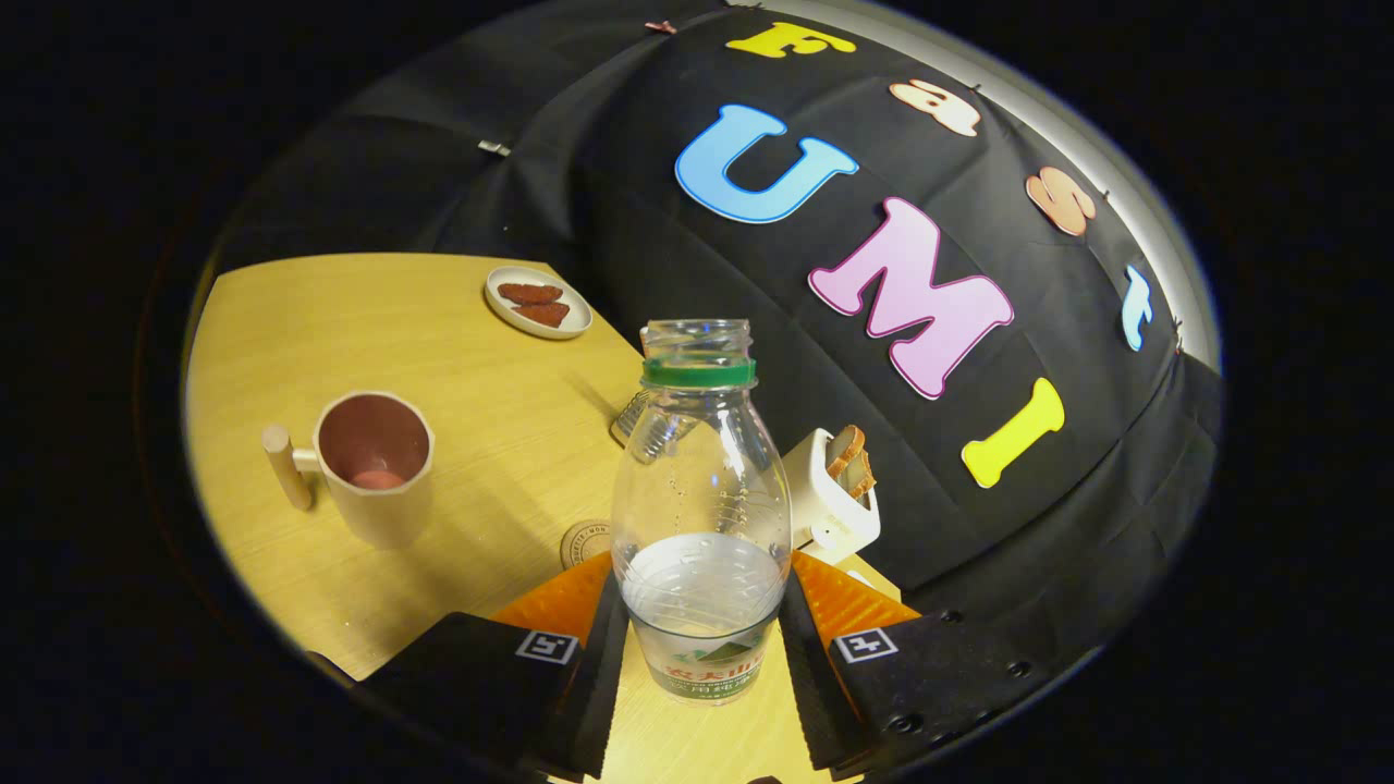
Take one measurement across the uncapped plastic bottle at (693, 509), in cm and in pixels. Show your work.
Actual size: about 5.3 cm
Opposite edges: (611, 509), (790, 509)
Size in the image = 790 - 611 = 179 px
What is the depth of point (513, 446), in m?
0.352
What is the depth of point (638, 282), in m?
0.663
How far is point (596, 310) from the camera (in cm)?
70.8
